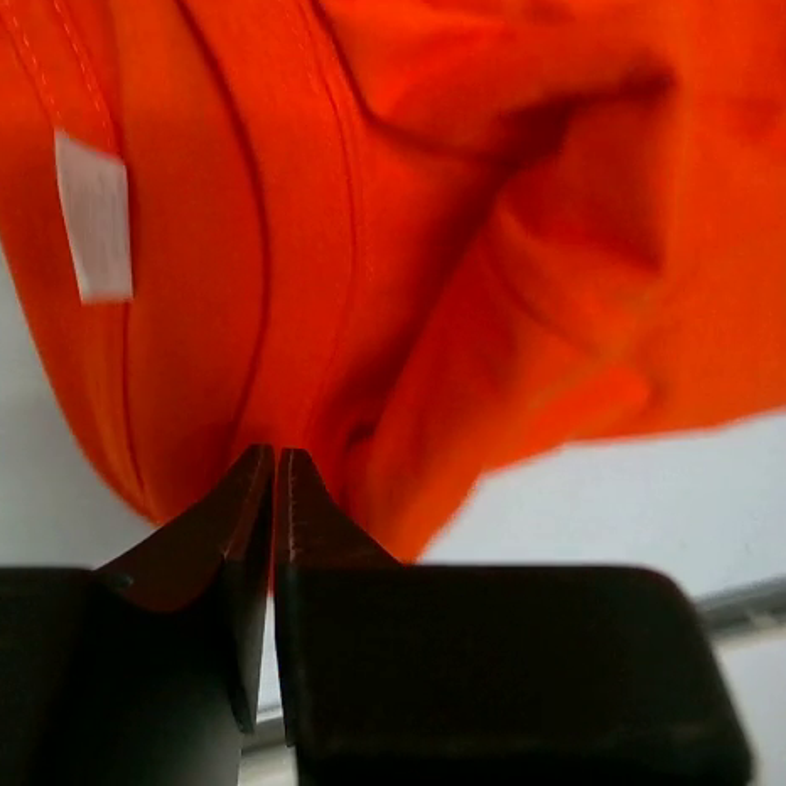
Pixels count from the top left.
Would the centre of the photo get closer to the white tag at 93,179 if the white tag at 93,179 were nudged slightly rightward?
yes
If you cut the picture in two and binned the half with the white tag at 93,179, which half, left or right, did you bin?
left
